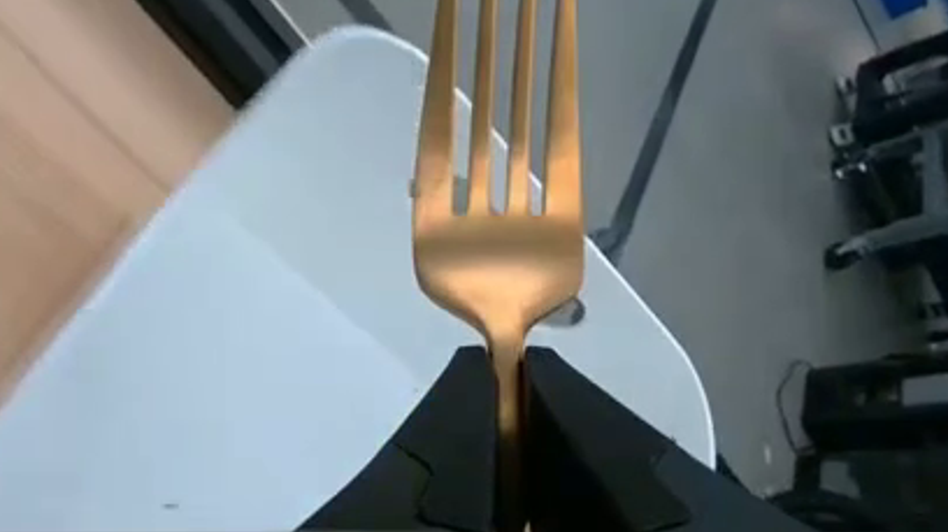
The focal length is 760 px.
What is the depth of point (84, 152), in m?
0.180
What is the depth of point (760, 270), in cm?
247.0
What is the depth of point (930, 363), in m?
2.307
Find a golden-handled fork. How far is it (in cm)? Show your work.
Position in the image: (498, 259)
Endpoints: (424, 291), (577, 291)
Size in pixels = 577 - 424 = 153 px
Actual size: about 2.3 cm
Depth = focal length * actual size / size in pixels = 760 * 2.3 / 153 = 11.4 cm
